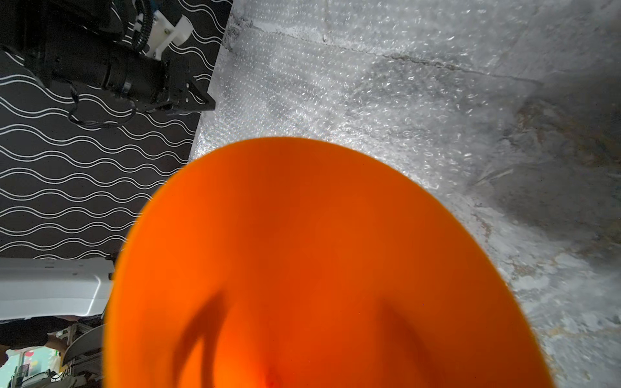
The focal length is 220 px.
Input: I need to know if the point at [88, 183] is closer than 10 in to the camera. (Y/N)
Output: N
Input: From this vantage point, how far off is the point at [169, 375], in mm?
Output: Depth: 64 mm.
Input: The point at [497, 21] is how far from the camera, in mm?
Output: Approximately 159 mm.
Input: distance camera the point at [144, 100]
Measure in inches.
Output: Its depth is about 12.0 in.
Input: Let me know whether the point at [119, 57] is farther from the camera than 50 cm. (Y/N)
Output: N
